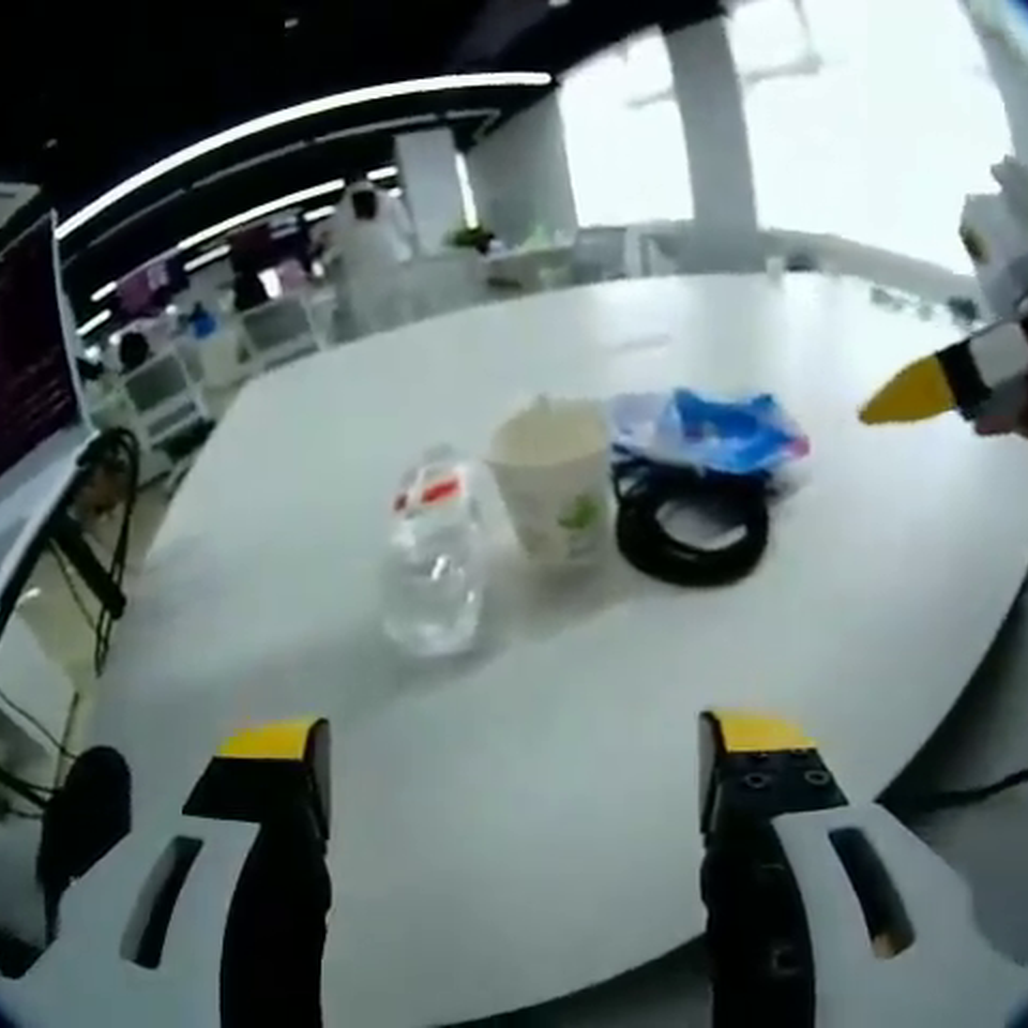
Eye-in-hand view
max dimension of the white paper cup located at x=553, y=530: 100mm
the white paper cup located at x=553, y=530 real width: 57mm
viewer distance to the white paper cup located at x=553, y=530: 244mm
